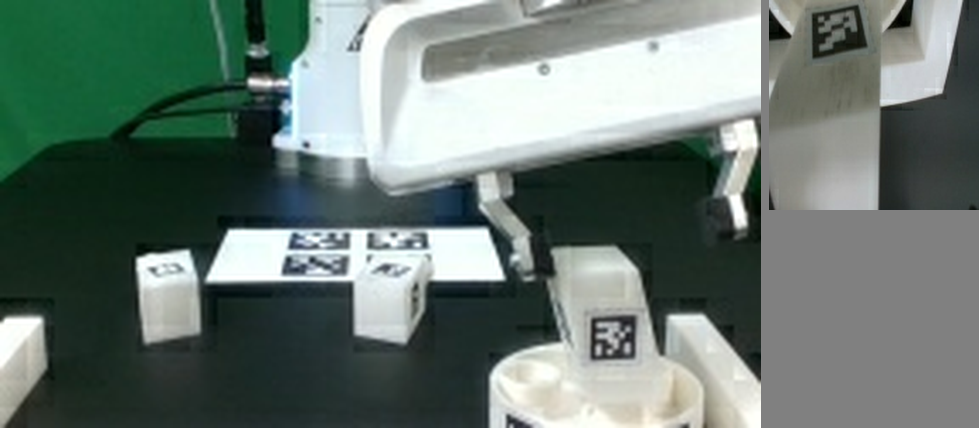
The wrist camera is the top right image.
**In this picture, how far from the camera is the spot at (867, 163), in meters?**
approximately 0.083 meters

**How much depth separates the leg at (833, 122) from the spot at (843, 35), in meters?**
approximately 0.020 meters

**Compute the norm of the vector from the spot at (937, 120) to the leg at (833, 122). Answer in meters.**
approximately 0.168 meters

